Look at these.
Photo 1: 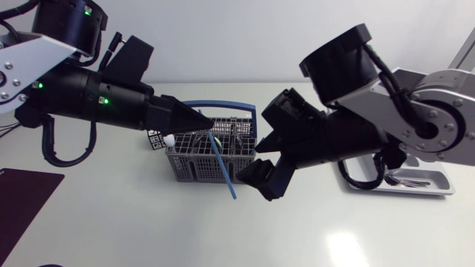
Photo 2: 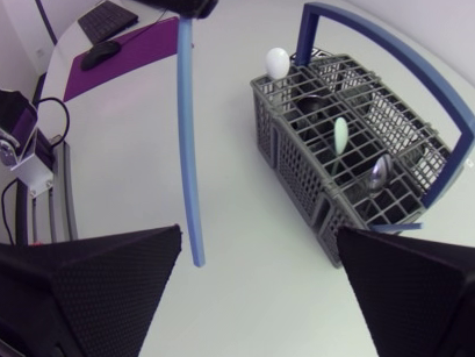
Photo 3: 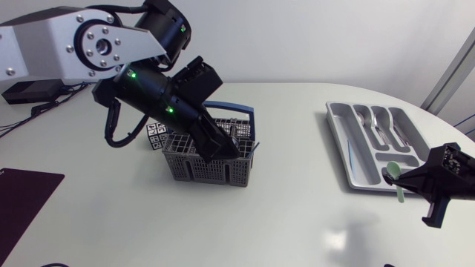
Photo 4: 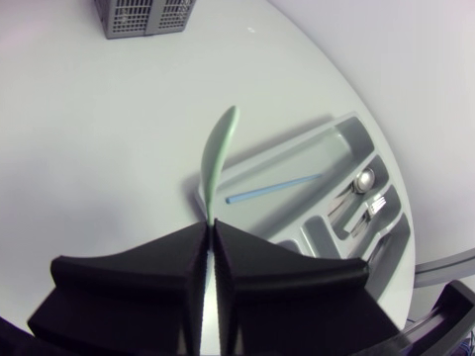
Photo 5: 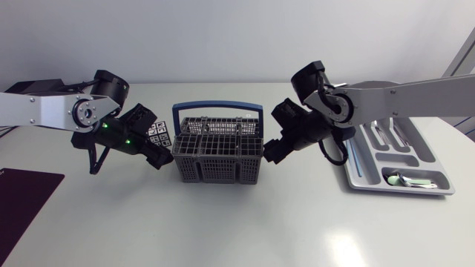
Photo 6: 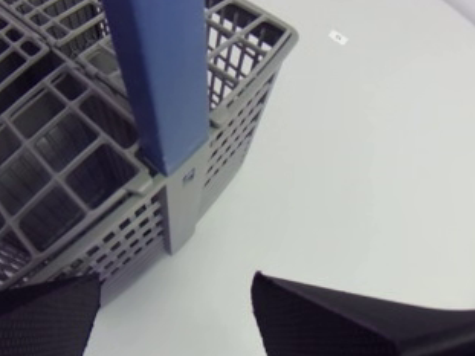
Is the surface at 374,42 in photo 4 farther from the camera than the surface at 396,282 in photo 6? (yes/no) Yes.
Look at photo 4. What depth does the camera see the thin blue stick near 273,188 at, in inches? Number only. 11.4
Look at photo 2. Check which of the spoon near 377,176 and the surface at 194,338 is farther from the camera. surface at 194,338
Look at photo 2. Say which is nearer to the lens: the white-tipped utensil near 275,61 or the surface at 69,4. white-tipped utensil near 275,61
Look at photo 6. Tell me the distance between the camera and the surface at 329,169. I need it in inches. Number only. 9.8
